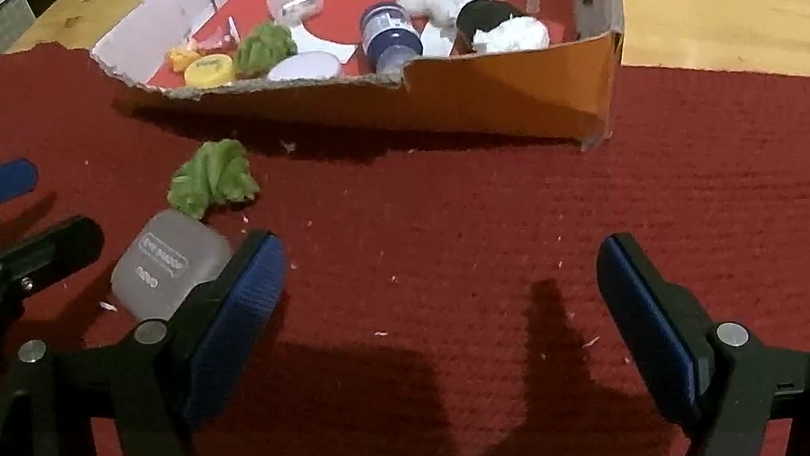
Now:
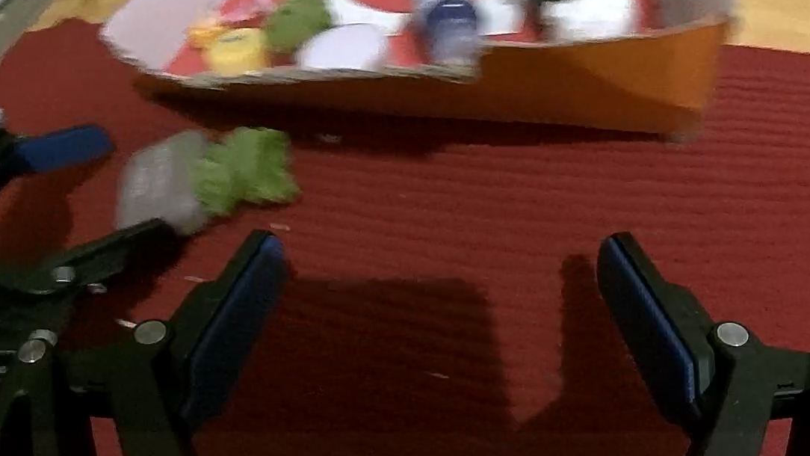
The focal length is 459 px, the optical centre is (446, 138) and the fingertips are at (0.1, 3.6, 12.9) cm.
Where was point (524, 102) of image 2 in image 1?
[450, 110]
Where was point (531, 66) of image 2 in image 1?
[451, 76]
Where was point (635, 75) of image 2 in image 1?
[537, 81]
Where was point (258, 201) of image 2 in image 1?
[224, 203]
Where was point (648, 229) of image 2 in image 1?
[559, 220]
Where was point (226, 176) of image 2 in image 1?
[196, 180]
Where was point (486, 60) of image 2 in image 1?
[411, 69]
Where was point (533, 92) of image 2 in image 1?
[456, 101]
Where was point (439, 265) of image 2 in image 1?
[382, 261]
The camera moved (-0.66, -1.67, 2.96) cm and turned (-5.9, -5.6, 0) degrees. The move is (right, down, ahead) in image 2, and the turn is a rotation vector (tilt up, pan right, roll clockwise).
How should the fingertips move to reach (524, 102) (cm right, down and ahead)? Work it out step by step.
Match in image 1: (450, 110)
Lens distortion: small
With the camera's turn undone = (450, 110) rotated by (5.9, 5.6, 0) degrees = (495, 62)
Parallax in y = 62 - 102 = -40 px
Pixels from centre = 62 - 138 = -76 px
Depth = (focal length * move down - pixels from centre * move ahead) / parallax = (459 * (-1.67) - (-76) * 2.96) / (-40) = (-766.53 - (-224.96)) / (-40) = -541.57 / (-40) = 13.5 cm
Right of the camera = (x - centre x) * depth / focal length = (524 - 446) * 13.5 / 459 = 2.3 cm
Down from the camera = (y - centre y) * depth / focal length = (102 - 138) * 13.5 / 459 = -1.1 cm
Offset = (right, down, depth) - fingertips = (2.3, -1.1, 13.5) - (0.1, 3.6, 12.9) = (2.2, -4.7, 0.6) cm
Would the fingertips close on that exact spot? no
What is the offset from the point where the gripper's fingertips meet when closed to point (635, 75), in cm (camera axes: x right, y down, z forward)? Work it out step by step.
Match in image 1: (537, 81)
Lens distortion: too large to triangulate
Depth ≈ 12.1 cm
Right of the camera ≈ 5.3 cm
Down from the camera ≈ -1.8 cm
Offset = (right, down, depth) - fingertips = (5.3, -1.8, 12.1) - (0.1, 3.6, 12.9) = (5.2, -5.4, -0.8) cm
Would the fingertips close on that exact spot? no
